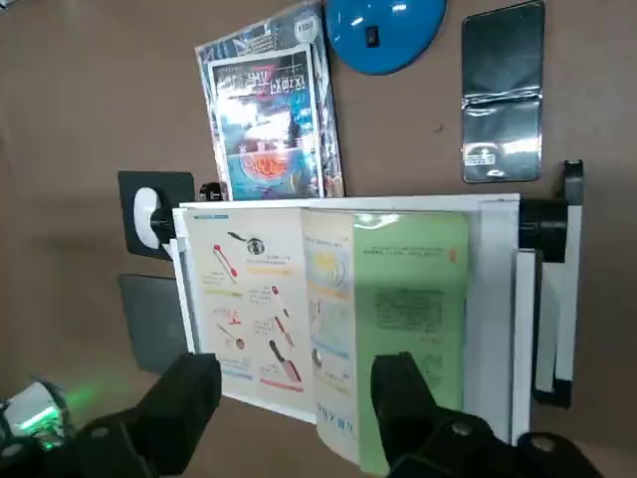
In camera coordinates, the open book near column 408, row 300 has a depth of 31 centimeters.
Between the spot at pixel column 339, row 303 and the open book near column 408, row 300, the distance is 7 centimeters.
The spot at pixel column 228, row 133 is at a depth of 52 centimeters.
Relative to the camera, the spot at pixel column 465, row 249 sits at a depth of 29 centimeters.
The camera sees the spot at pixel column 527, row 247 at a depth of 29 centimeters.
